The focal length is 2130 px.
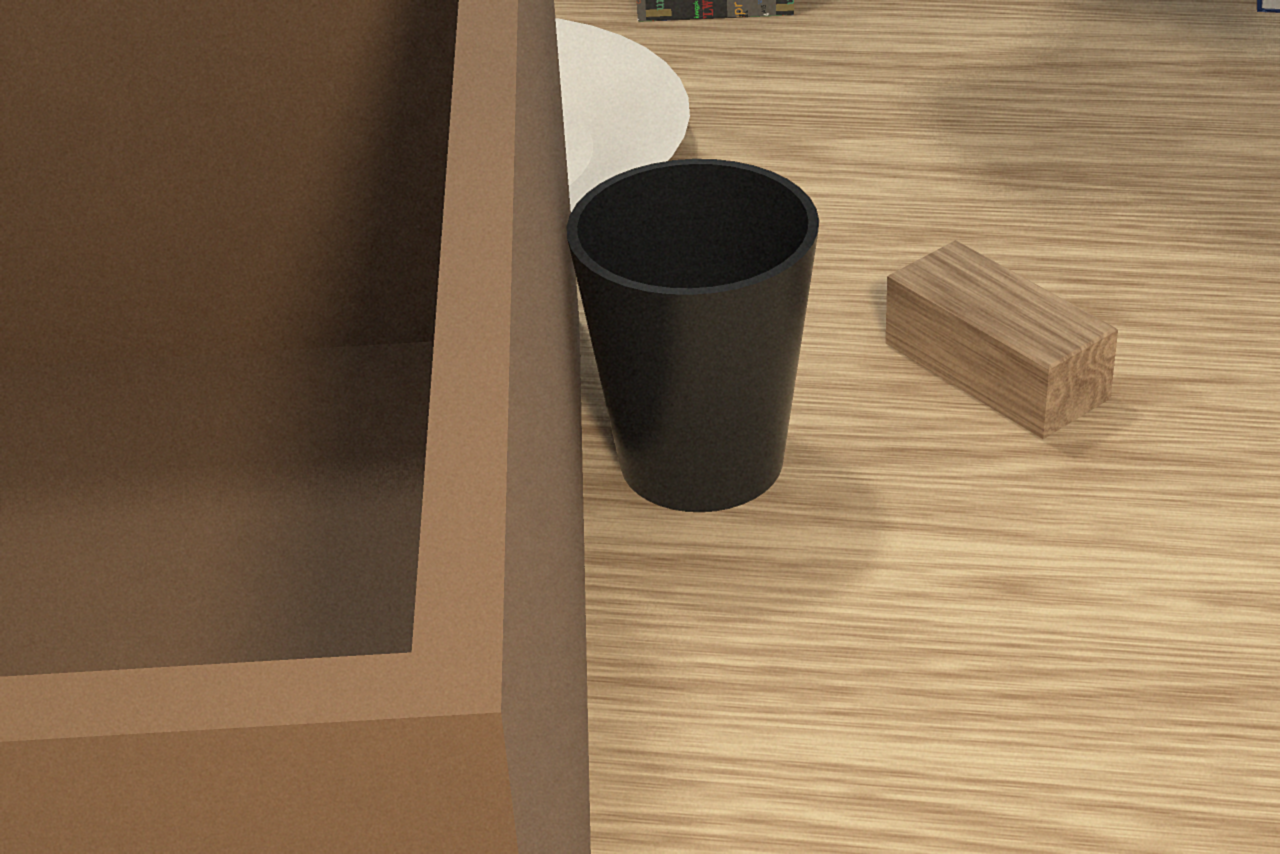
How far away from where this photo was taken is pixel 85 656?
58.6cm

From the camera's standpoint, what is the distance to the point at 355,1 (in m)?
0.623

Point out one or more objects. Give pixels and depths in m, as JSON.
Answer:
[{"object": "block", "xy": [1000, 338], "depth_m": 0.642}]

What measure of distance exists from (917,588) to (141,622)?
0.713ft

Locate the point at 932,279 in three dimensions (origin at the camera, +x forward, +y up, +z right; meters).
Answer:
(0.668, 0.046, 0.092)

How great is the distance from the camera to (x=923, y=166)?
2.545 feet

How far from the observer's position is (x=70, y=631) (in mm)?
595

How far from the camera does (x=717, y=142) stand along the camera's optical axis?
796mm

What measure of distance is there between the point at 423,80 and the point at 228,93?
5.9 centimetres

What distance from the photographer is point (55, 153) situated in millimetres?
650

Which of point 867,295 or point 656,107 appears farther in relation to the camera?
point 656,107

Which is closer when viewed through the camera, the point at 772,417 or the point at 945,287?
the point at 772,417

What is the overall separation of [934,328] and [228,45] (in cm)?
23.1

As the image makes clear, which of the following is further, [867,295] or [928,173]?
[928,173]

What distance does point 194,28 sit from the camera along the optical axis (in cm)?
62.6

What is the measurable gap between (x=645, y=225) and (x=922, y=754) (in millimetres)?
179

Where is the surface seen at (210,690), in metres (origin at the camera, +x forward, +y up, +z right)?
(0.263, -0.032, -0.053)

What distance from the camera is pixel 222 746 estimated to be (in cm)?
25.9
